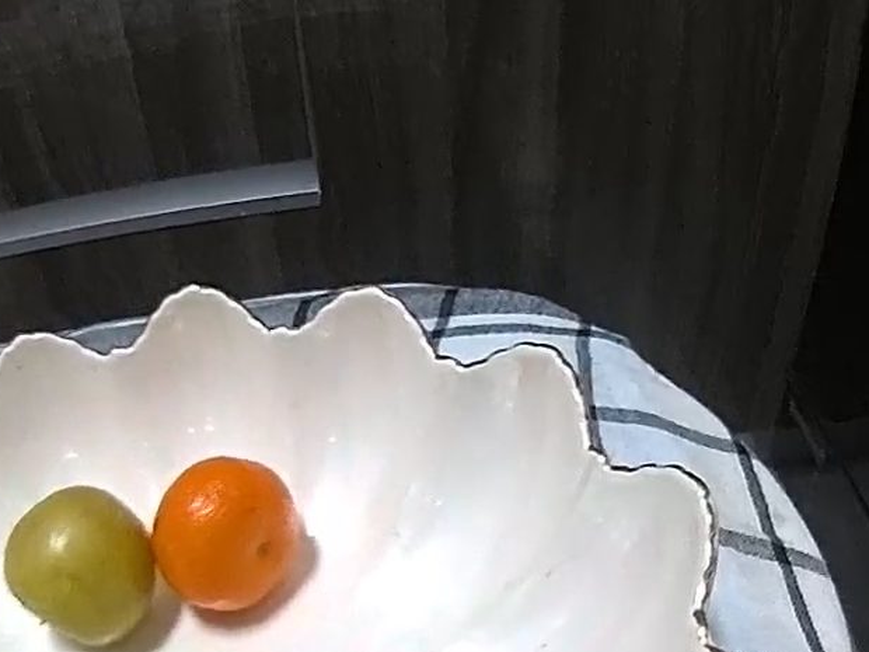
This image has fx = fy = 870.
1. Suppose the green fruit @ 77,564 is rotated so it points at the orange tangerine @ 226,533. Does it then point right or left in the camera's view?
right
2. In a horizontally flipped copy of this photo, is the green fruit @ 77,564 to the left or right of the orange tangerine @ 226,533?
right
